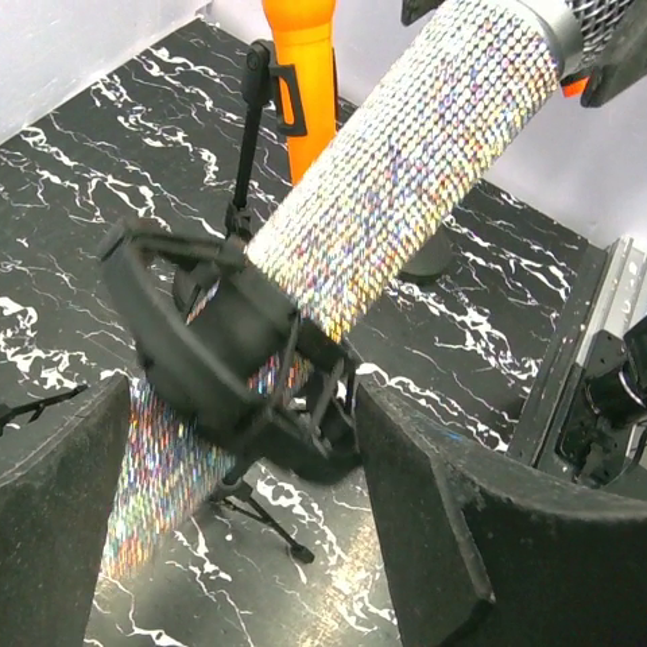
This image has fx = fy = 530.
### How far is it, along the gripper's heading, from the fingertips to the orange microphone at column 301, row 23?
25.0 cm

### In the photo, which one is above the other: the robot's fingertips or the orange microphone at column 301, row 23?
the orange microphone at column 301, row 23

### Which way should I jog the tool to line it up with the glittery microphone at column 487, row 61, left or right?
right

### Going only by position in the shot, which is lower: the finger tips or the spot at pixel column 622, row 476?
the spot at pixel column 622, row 476

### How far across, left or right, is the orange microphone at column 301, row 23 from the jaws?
right: 3.2 cm

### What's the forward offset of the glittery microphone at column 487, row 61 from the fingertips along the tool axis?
5.1 cm

